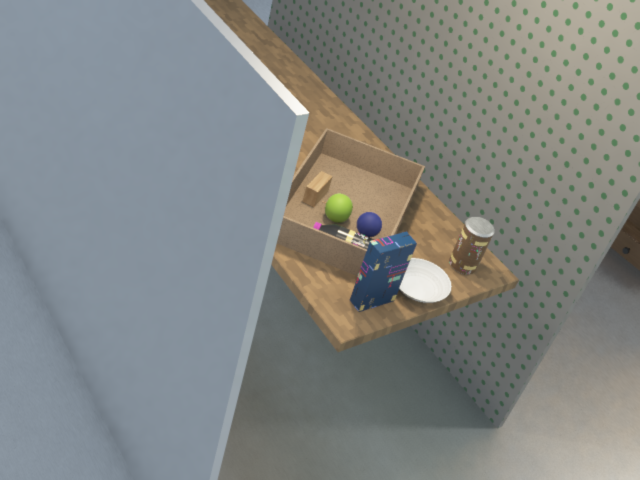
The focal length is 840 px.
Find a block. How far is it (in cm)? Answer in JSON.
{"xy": [317, 189], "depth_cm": 191.5}
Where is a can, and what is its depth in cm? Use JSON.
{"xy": [471, 245], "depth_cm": 182.8}
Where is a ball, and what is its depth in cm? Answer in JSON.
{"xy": [369, 224], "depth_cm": 181.9}
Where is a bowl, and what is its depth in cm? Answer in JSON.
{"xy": [425, 282], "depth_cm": 183.1}
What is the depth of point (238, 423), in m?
2.341
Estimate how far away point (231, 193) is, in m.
1.340
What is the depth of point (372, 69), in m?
2.639
